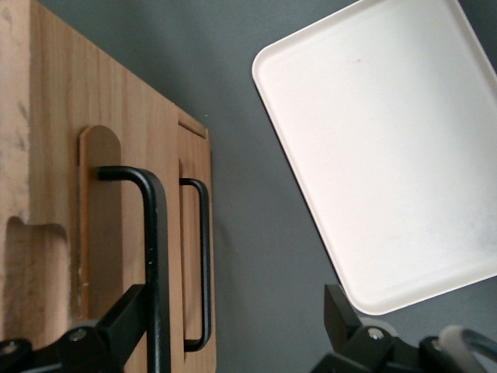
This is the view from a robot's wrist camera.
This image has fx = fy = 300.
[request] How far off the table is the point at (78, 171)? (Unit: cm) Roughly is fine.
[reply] Approximately 28cm
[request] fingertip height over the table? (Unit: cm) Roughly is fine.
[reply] Approximately 26cm
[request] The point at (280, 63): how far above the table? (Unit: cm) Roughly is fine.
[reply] Approximately 0cm
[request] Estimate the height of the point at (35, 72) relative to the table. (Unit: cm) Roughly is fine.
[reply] Approximately 31cm
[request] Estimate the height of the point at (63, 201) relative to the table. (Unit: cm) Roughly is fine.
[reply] Approximately 30cm
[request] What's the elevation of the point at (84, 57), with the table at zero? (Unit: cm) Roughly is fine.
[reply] Approximately 28cm
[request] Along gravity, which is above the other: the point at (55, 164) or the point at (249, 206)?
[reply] The point at (55, 164)
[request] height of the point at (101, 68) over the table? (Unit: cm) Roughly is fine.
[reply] Approximately 26cm
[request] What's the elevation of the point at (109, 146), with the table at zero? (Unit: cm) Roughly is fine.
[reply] Approximately 26cm
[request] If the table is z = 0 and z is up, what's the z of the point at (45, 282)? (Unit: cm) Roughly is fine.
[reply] Approximately 30cm
